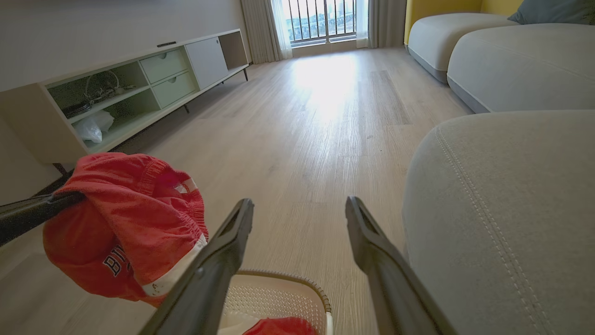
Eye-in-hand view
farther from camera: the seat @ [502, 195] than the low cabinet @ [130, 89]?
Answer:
no
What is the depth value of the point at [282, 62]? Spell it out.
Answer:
three hundred twenty centimetres
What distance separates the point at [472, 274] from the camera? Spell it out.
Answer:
twenty-three centimetres
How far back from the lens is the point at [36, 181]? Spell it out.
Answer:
one hundred thirteen centimetres
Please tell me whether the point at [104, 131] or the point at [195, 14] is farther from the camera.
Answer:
the point at [195, 14]
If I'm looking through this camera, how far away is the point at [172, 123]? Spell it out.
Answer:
one hundred eighty centimetres
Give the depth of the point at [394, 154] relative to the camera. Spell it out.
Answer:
ninety-six centimetres
